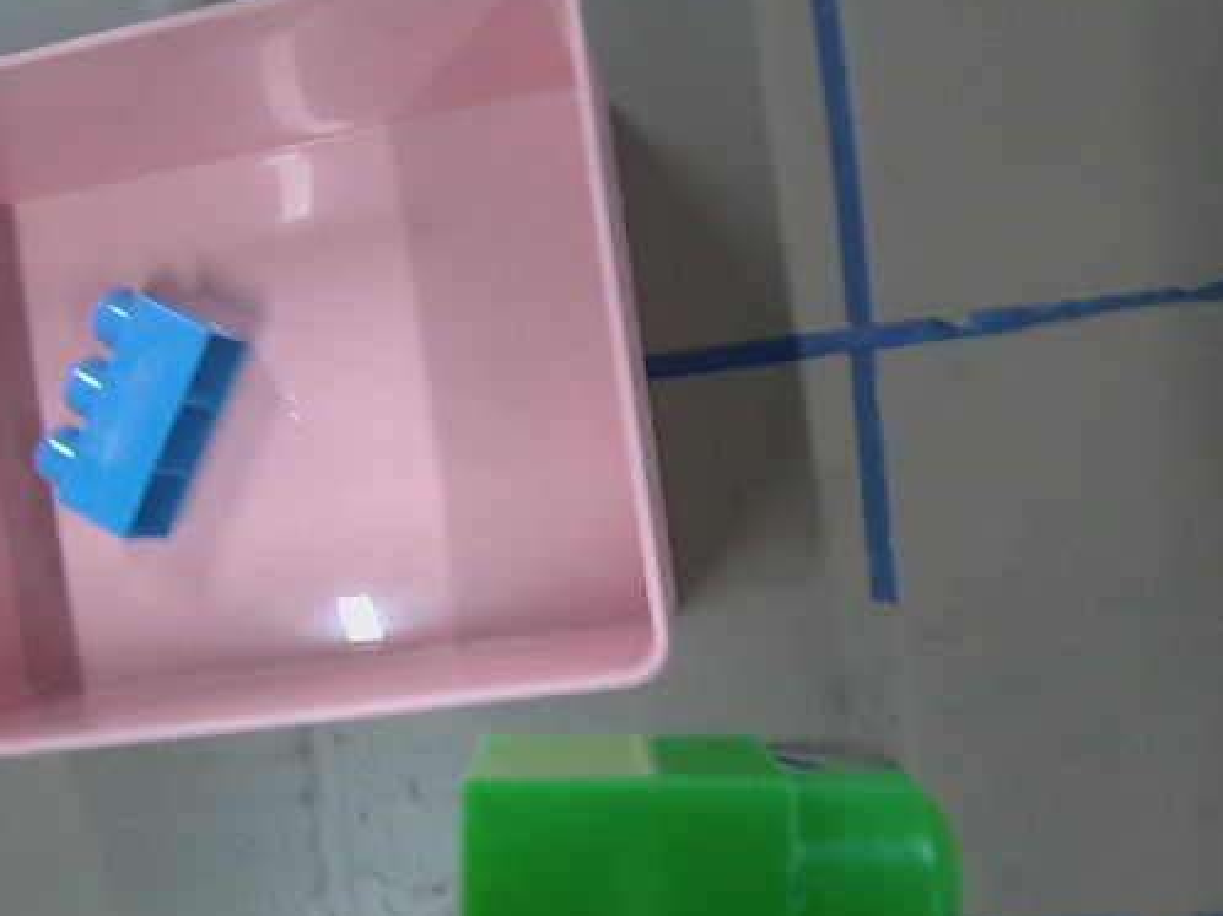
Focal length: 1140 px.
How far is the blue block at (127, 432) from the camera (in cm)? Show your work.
True span ≈ 9.3 cm
Edge pixels: (91, 518), (178, 312)
Span in the image = √((178 − 91)² + (518 − 312)²) = 224 px
Distance from the camera = focal length × true span ÷ span in the image = 1140 × 9.3 ÷ 224 = 47.3 cm
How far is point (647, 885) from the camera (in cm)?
13.0
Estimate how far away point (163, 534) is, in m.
0.500
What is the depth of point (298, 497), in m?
0.496
